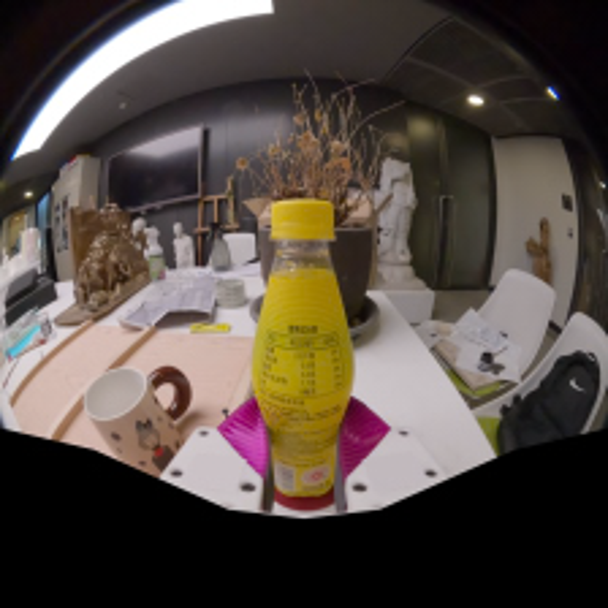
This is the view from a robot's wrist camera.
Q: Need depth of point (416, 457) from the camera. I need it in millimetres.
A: 73 millimetres
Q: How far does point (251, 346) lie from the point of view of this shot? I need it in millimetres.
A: 424 millimetres
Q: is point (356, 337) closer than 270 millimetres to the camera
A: nope
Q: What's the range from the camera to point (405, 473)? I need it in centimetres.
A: 6.5 centimetres
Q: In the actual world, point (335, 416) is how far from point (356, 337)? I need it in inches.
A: 14.0 inches
